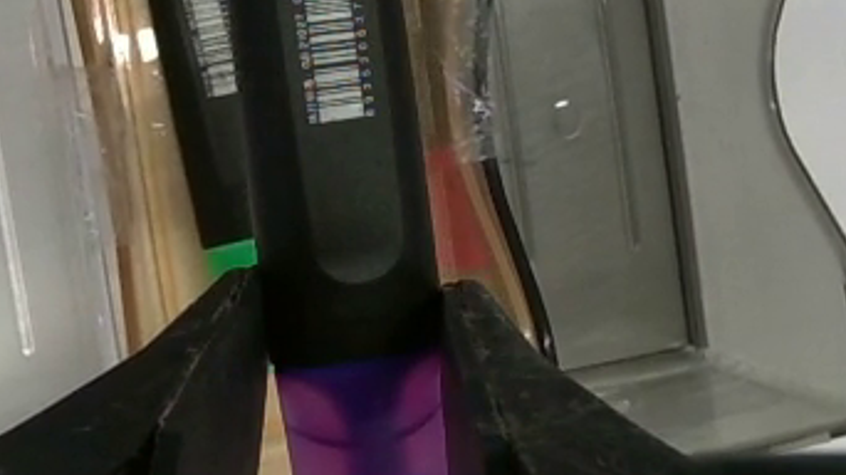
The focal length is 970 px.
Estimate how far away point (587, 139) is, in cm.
26.6
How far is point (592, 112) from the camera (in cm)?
26.7
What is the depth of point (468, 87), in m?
0.21
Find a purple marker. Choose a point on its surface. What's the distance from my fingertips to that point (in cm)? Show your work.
Where the fingertips would meet: at (354, 294), depth: about 14.9 cm
Purple marker: at (340, 199), depth: about 13.4 cm
Forward = object depth - fingertip depth = 13.4 - 14.9 = -1.5 cm
Right of the fingertips: about -0.1 cm
Down from the fingertips: about -1.5 cm
Straight-line distance = sqrt(forward^2 + right^2 + down^2) = sqrt((-1.5)^2 + (-0.1)^2 + (-1.5)^2) = 2.1 cm
